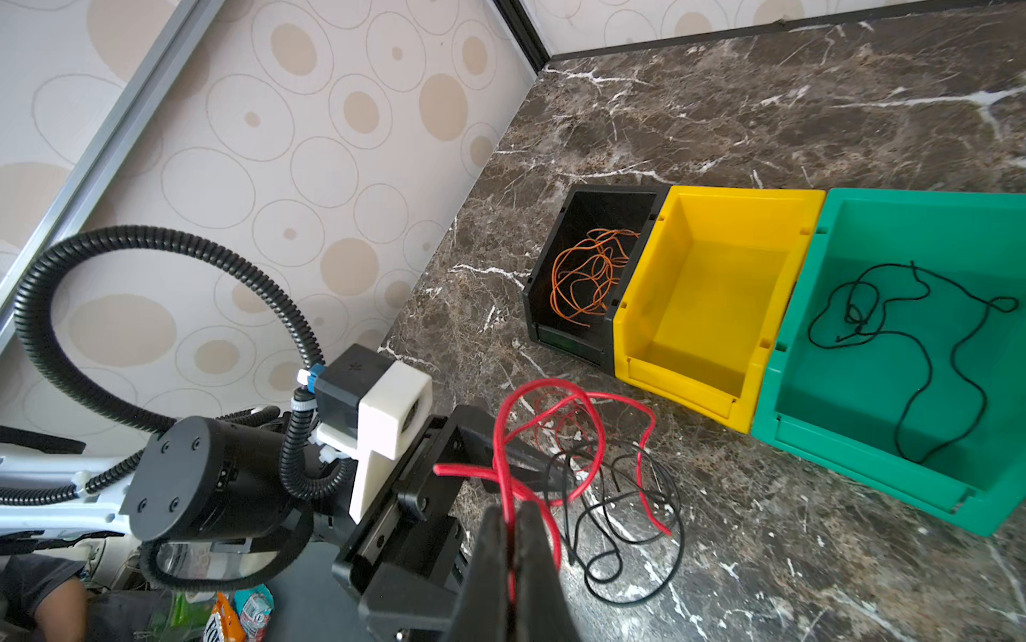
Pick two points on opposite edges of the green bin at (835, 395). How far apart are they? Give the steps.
Actual span ≈ 18.8 cm
Edges: (887, 493), (898, 191)
Span in pixels = sqrt((898 - 887)^2 + (493 - 191)^2) = 302 px
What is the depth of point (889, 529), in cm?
24.5
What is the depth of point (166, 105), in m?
0.461
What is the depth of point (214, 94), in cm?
48.5
